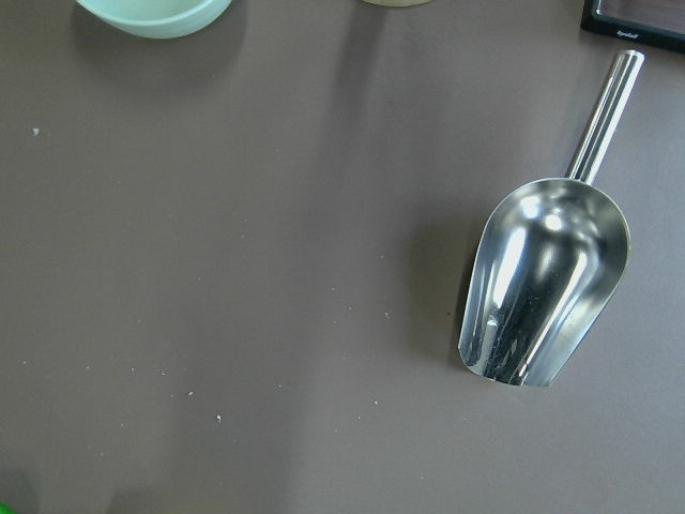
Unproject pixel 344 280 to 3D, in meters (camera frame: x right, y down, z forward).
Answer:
(0.000, 0.018, 0.366)

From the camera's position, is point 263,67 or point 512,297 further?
point 263,67

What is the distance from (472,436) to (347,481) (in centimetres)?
9.5

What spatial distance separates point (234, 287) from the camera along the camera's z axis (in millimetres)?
365

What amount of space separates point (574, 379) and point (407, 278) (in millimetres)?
141

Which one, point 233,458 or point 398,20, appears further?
point 398,20

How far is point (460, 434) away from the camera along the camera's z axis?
0.356 m

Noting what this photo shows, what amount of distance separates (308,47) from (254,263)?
0.566 ft

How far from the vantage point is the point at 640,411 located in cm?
35.8

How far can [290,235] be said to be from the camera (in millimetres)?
369

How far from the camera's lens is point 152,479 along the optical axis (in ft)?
1.152

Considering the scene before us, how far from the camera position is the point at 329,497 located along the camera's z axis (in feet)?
1.152

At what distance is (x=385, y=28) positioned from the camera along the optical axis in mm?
385

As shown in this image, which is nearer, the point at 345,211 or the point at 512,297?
the point at 512,297

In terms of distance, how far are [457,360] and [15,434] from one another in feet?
1.059

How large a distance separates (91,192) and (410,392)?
279 mm

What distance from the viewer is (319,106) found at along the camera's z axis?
0.379 metres

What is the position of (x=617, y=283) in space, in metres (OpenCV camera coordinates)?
(0.183, 0.019, 0.331)

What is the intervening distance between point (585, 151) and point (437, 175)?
101 mm

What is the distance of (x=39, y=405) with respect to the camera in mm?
355

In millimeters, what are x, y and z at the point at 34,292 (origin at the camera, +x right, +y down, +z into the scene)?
(-227, 28, 363)
